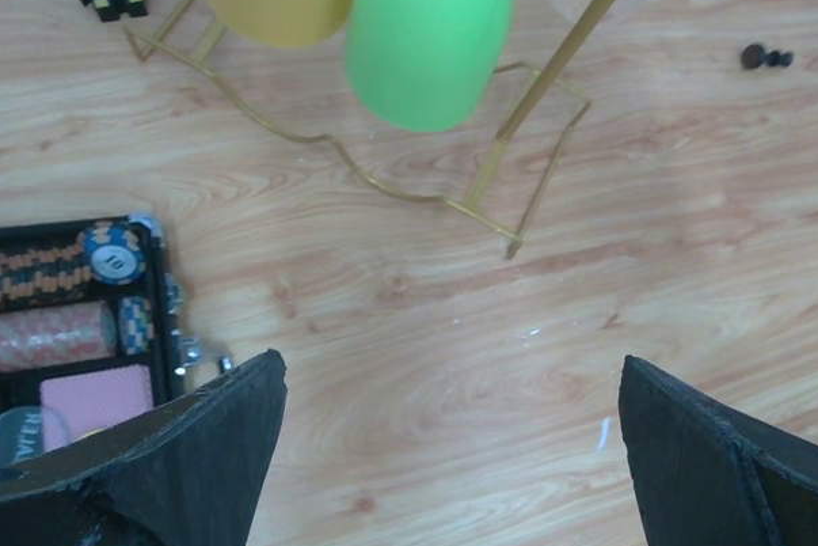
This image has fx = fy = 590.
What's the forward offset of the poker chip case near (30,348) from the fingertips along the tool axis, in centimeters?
12.9 cm
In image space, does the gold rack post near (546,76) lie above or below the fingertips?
above
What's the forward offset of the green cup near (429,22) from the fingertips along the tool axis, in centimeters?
17.7 cm
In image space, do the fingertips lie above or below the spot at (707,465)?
above
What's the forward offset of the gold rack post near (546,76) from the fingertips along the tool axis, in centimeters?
27.7 cm
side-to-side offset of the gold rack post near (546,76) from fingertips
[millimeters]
right by 61 mm
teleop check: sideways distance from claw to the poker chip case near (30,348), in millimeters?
left by 271 mm
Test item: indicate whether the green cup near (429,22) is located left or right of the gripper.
left
